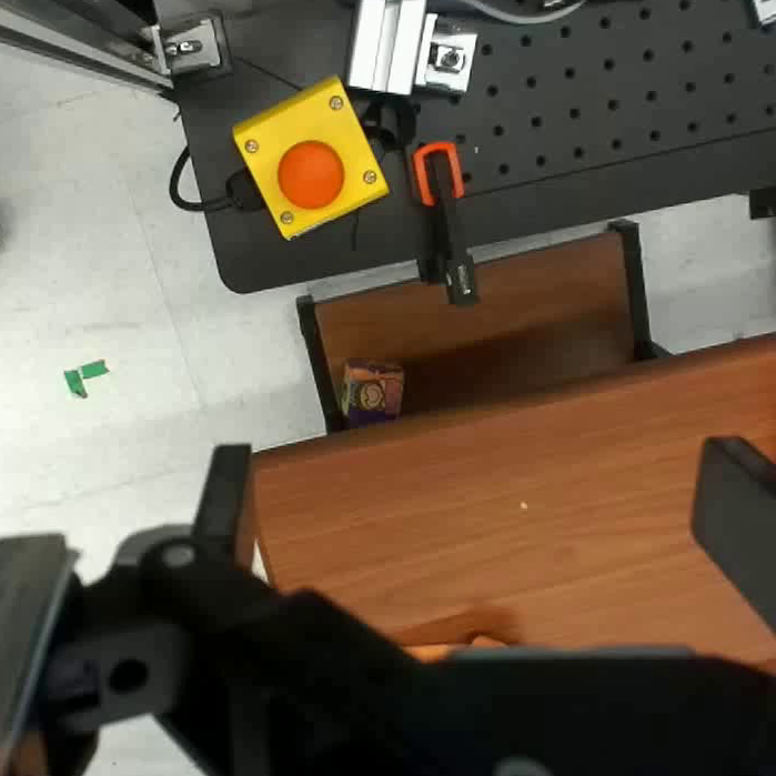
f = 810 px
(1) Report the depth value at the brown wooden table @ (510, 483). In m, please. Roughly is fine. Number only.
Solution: 0.57
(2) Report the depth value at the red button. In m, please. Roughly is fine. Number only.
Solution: 0.51
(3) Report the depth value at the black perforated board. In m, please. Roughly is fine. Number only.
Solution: 0.52
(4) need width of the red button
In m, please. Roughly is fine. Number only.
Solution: 0.04
